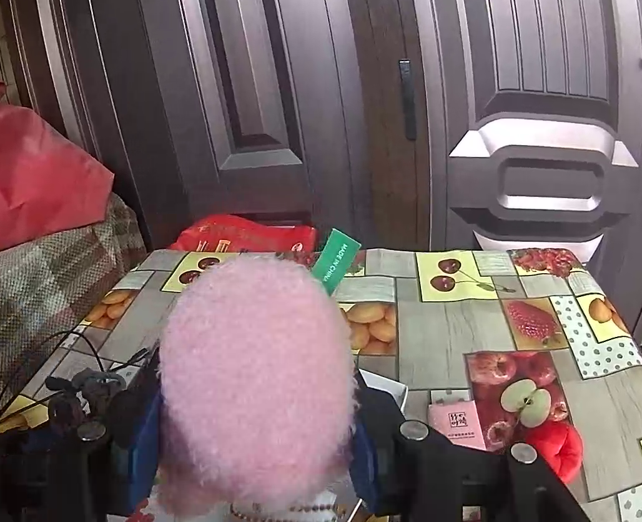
**Is the pink fluffy plush at (257, 378) farther from the camera than the door at (538, 84), or is it the other way around? Tell me briefly.**
My answer is the door.

**Is the surface at (119, 217) farther from the camera than the surface at (82, 440), or is it the other way around? Tell me briefly.**
My answer is the surface at (119, 217).

**Is the surface at (493, 154) farther from the camera than the surface at (127, 367), or is it the other way around? Tell me briefly.**
My answer is the surface at (493, 154).

